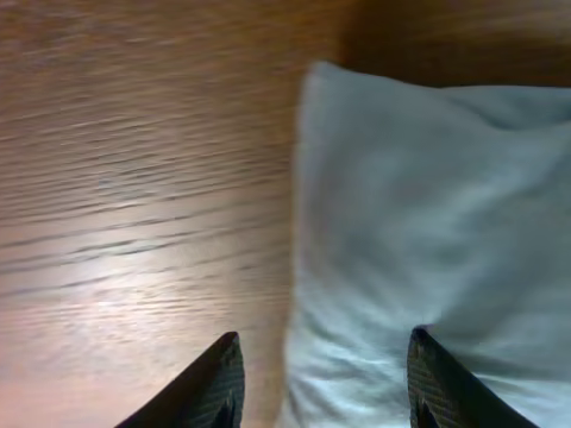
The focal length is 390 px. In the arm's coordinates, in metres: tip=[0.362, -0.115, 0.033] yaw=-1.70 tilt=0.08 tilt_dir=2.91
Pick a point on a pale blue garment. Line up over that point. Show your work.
Pale blue garment: at (502, 202)
Going straight down, the gripper lands at: (326, 255)
Offset right in the image ≈ 0.053 m
Offset up in the image ≈ 0.021 m
Image right, in the arm's axes = (cos(yaw), sin(yaw)) = (cos(-1.70), sin(-1.70)) = (-0.129, -0.992)
Image up, in the arm's axes = (-sin(yaw), cos(yaw)) = (0.992, -0.129)
Move = offset right × image right + offset up × image up = 0.053 × (-0.129, -0.992) + 0.021 × (0.992, -0.129) = (0.014, -0.055) m
New position = tip + move = (0.362, -0.115) + (0.014, -0.055) = (0.376, -0.170) m
Distance to move = √(0.014² + (-0.055)²) = 0.057 m
Lined up before moving (within 0.02 m)? 0.057 ≥ 0.02, so no
